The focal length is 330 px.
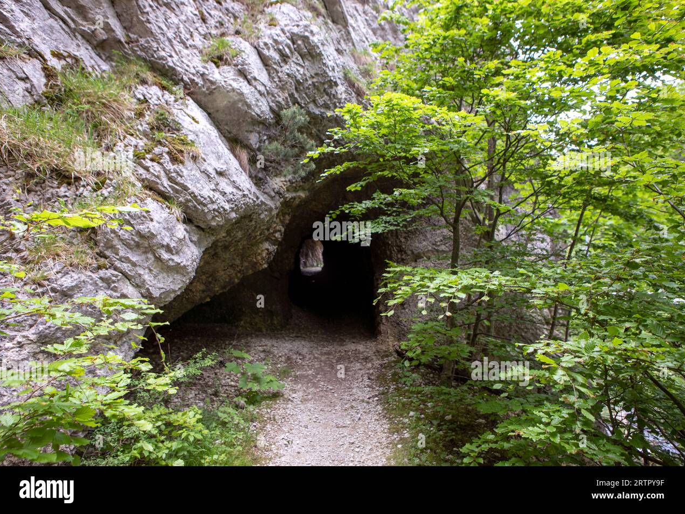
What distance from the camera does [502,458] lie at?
4.52 meters

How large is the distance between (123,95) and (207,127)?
121 centimetres

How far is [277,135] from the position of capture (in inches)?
271

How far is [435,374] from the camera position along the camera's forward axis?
277 inches

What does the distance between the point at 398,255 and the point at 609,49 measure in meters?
6.74

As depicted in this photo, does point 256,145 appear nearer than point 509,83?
No

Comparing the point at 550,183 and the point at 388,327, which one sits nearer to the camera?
the point at 550,183

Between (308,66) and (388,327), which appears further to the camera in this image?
(388,327)

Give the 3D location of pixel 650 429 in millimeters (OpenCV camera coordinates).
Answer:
(3003, 1681, 3219)

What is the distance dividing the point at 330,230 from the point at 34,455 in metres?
10.7

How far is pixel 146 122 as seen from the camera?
15.9ft

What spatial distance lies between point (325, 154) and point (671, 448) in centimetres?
826

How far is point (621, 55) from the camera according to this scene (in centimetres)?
347

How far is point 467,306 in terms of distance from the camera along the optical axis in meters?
5.49

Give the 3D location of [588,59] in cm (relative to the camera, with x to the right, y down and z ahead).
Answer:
(267, -214, 358)

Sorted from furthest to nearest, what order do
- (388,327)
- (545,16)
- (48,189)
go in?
(388,327)
(545,16)
(48,189)

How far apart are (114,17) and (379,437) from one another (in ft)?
25.4

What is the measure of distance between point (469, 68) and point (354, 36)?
212 inches

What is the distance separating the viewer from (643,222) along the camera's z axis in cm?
513

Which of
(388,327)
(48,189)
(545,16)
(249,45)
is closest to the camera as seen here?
(48,189)

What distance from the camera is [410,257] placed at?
368 inches

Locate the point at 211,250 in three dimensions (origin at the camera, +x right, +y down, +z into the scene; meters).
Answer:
(-2.50, -0.12, 6.28)

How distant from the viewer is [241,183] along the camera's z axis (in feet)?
19.1
